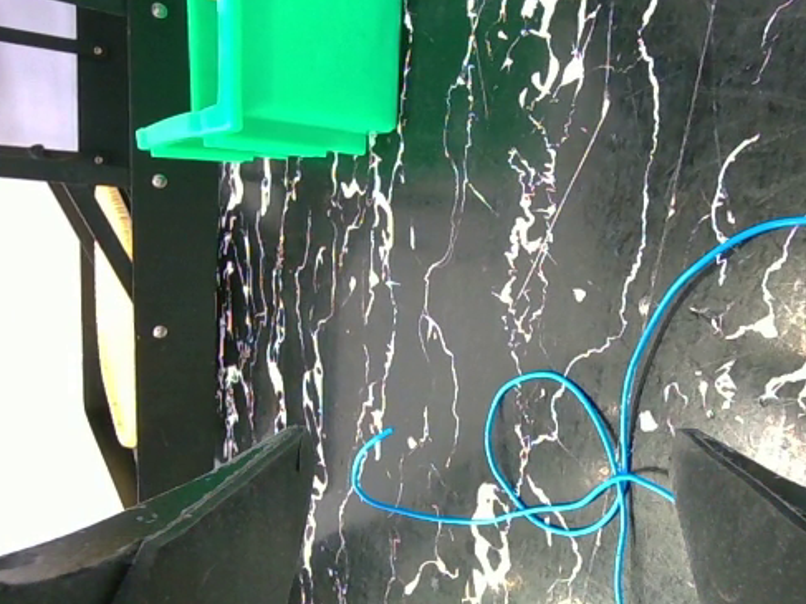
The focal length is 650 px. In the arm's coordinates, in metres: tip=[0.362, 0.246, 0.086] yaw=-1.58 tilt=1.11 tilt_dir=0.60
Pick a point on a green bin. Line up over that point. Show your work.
Green bin: pixel (295, 47)
Where the gripper would land: (672, 411)
Error right in the picture: about -0.129 m
Error up in the picture: about 0.135 m
Picture right, in the arm's axes = (cos(yaw), sin(yaw)) = (cos(-1.58), sin(-1.58)) = (-0.009, -1.000)
Picture up, in the arm's axes = (-sin(yaw), cos(yaw)) = (1.000, -0.009)
Move = error right * picture right + error up * picture up = -0.129 * (-0.009, -1.000) + 0.135 * (1.000, -0.009) = (0.136, 0.128) m
Target = tip + move = (0.362, 0.246) + (0.136, 0.128) = (0.498, 0.374) m
Length of the move = sqrt(0.136^2 + 0.128^2) = 0.187 m
Lined up before the move (within 0.02 m)? 0.187 >= 0.02, so no
